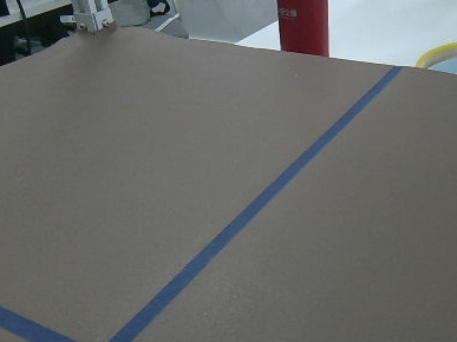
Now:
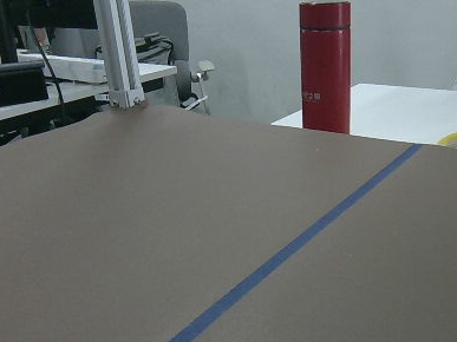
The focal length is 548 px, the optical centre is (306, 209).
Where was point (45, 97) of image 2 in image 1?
[5, 12]
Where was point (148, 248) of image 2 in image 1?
[133, 191]
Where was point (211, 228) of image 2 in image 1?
[195, 167]
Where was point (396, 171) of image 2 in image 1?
[376, 98]
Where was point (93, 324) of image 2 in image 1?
[88, 275]
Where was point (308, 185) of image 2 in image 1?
[289, 117]
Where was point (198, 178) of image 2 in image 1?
[177, 112]
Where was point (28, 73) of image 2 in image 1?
out of view
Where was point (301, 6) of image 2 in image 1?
out of view
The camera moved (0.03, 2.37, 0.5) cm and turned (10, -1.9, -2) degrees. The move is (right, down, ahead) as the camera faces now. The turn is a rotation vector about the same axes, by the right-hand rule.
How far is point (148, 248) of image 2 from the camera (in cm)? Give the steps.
In image 1: (133, 191)
Lens distortion: small
With the camera's turn undone = (133, 191) rotated by (-10, 1.9, 2) degrees = (150, 281)
Shift in y = 281 - 248 = 33 px
Pixels from centre = 281 - 209 = 72 px
Depth = (focal length * move down - pixels from centre * move ahead) / shift = (548 * 2.37 - 72 * 0.5) / 33 = (1298.76 - 36) / 33 = 1262.76 / 33 = 38.3 cm
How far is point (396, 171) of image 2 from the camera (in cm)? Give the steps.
In image 1: (376, 98)
Lens distortion: small
With the camera's turn undone = (376, 98) rotated by (-10, 1.9, 2) degrees = (395, 198)
Shift in y = 198 - 171 = 27 px
Pixels from centre = 198 - 209 = -11 px
Depth = (focal length * move down - pixels from centre * move ahead) / shift = (548 * 2.37 - (-11) * 0.5) / 27 = (1298.76 - (-5.5)) / 27 = 1304.26 / 27 = 48.3 cm
